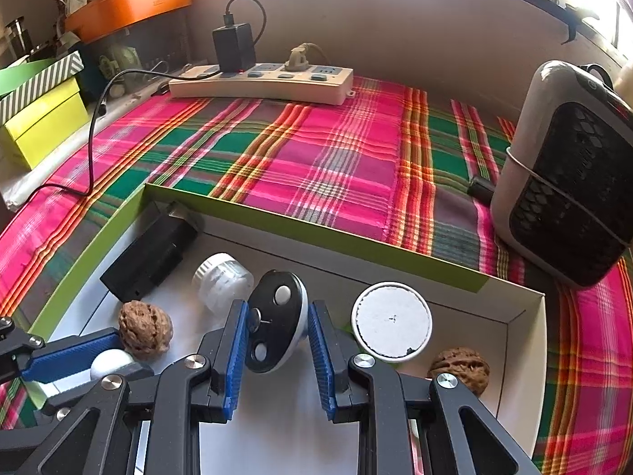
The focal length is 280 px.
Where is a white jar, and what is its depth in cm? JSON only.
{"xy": [221, 279], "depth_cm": 12.5}
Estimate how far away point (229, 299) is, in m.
0.129
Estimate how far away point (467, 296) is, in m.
0.113
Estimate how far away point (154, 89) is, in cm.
41.4
